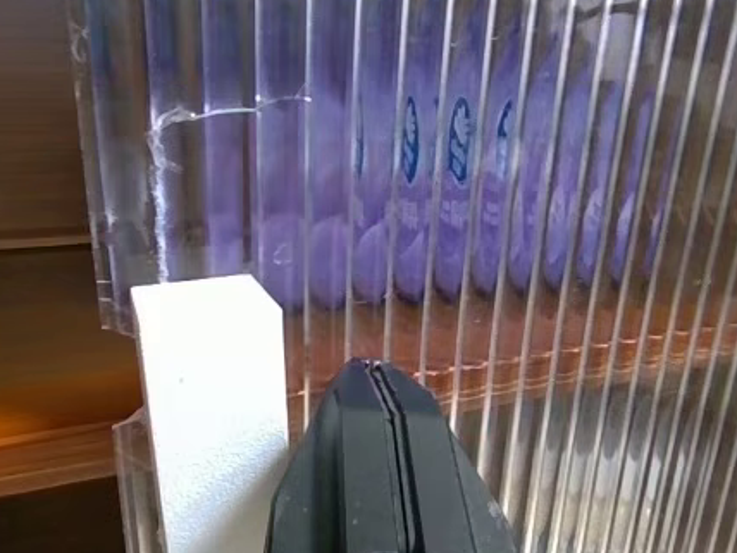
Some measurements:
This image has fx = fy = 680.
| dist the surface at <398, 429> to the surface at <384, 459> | 0.2 inches |
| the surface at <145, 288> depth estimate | 3.6 inches |
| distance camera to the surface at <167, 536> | 3.3 inches |
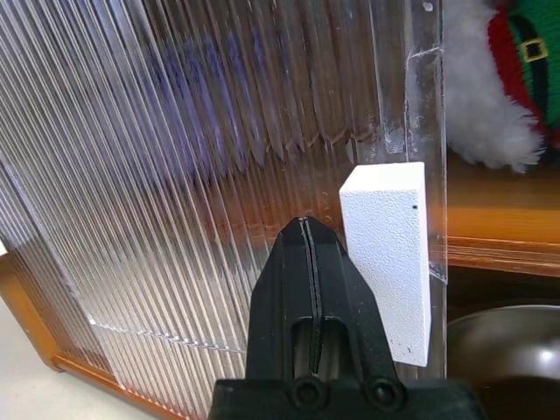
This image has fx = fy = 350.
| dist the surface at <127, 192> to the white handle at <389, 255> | 6.2 inches |
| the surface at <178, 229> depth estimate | 7.4 inches |
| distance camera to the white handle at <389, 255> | 3.5 inches |
